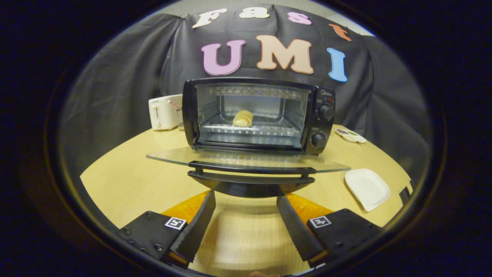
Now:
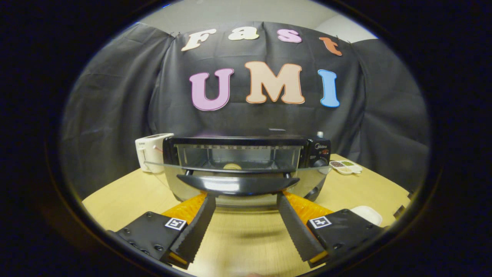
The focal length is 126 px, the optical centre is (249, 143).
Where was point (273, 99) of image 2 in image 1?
[283, 67]
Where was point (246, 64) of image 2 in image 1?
[257, 37]
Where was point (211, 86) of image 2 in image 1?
[223, 54]
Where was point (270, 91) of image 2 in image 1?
[280, 60]
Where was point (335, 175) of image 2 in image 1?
[340, 140]
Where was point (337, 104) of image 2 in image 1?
[345, 79]
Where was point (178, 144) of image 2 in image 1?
[198, 85]
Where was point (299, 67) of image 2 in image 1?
[308, 43]
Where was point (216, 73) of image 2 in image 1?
[228, 43]
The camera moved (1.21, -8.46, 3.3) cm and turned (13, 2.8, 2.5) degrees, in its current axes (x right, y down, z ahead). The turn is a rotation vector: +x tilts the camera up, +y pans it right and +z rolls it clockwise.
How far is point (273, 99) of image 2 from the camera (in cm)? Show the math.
Same point in image 1: (283, 67)
Lens distortion: too large to triangulate
Depth ≈ 67.2 cm
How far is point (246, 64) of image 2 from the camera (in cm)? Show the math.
Same point in image 1: (257, 37)
Lens distortion: too large to triangulate
Depth ≈ 62.1 cm
